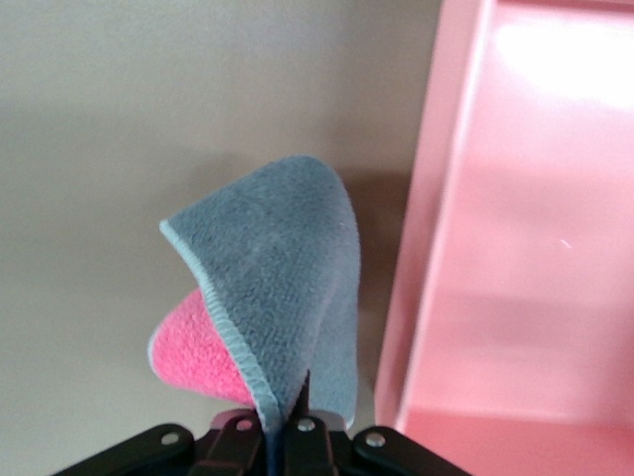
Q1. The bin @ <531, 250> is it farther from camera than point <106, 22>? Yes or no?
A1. yes

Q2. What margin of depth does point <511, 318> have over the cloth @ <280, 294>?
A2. The gap is 7.1 inches.

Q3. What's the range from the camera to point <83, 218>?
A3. The depth is 11.5 inches.

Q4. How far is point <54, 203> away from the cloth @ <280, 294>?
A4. Just about 9.2 inches.

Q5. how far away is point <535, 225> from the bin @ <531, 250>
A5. About 0.7 inches, straight-line.

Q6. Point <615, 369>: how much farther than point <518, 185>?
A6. It's 2.0 inches deeper.

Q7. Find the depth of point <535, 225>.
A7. Somewhere near 11.4 inches.

